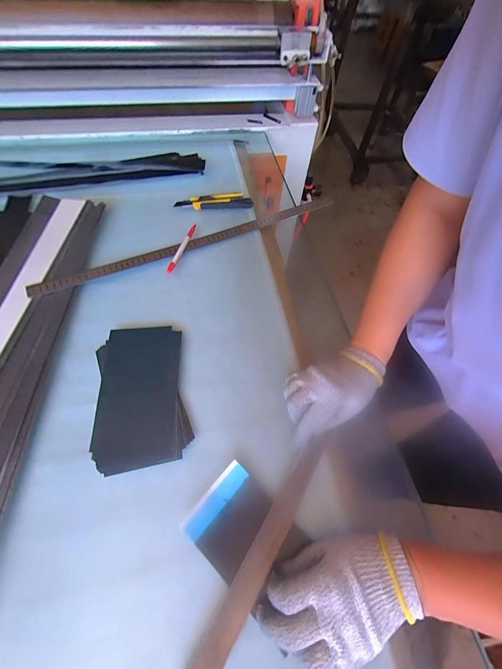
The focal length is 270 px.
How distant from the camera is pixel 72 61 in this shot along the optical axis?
25.94 inches

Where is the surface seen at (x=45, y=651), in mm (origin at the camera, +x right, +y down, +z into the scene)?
(-207, 319, 276)

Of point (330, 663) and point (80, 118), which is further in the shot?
point (80, 118)

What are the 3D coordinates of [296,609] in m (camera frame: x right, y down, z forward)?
(0.040, 0.242, 0.241)

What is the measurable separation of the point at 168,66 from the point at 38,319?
0.70 meters

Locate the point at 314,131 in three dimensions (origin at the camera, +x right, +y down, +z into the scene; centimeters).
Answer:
(19.8, -63.2, 85.3)

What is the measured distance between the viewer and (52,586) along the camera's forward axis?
30.0cm

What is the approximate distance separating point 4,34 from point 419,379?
1.22 meters

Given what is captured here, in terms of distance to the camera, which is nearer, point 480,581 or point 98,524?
point 480,581

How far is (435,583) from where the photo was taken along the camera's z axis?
244mm

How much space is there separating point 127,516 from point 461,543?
4.162 feet

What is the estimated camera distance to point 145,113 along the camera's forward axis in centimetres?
76.1

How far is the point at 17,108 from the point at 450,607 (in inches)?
49.84

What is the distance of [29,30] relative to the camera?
610 millimetres

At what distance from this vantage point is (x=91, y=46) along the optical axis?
63.7cm

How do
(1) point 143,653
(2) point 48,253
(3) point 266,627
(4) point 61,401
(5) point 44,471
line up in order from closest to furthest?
(3) point 266,627
(1) point 143,653
(5) point 44,471
(4) point 61,401
(2) point 48,253

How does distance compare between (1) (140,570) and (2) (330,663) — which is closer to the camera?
(2) (330,663)

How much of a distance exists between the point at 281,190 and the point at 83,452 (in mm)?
959

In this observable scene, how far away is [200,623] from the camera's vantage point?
0.28m

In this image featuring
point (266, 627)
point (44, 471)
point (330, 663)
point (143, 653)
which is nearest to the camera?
point (330, 663)

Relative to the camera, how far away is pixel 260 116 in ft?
2.69

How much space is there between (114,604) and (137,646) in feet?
0.15

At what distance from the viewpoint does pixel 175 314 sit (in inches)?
18.19
